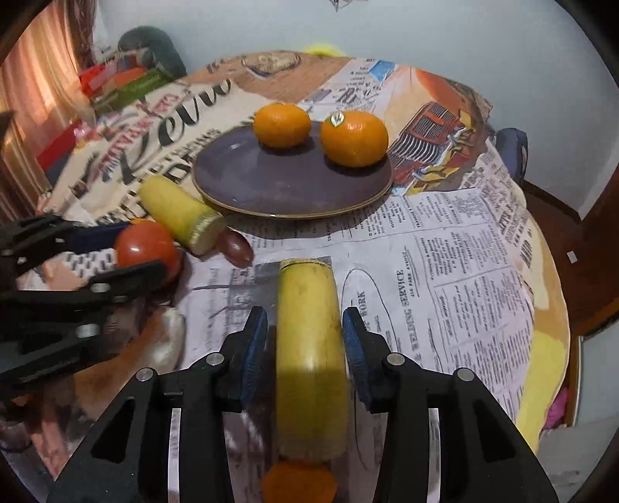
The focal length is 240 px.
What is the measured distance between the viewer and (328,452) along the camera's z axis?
7.5 centimetres

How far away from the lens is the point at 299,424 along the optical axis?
82 millimetres

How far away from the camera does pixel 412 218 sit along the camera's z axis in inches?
7.11

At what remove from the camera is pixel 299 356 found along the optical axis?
0.099 m

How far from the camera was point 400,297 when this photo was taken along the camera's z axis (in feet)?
0.483

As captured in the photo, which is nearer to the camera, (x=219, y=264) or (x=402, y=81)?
(x=219, y=264)

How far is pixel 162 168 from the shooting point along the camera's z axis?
0.236 metres

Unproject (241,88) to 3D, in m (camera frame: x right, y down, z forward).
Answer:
(-0.112, -0.306, 0.348)

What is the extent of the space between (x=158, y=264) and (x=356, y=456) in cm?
15.9

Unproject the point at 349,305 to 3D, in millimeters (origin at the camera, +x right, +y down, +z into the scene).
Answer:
(30, 31, 147)

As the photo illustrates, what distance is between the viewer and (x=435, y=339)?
129 mm

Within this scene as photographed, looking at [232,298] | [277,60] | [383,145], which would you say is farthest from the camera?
[277,60]

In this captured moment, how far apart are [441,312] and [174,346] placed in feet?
0.555

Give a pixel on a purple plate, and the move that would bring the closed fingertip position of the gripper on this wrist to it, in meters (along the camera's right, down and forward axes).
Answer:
(271,186), offset (-0.029, -0.099, 0.077)

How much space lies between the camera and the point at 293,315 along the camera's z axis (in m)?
0.112

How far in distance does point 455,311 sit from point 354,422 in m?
0.099

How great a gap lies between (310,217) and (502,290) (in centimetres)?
16.5

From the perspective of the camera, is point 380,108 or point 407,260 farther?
point 380,108
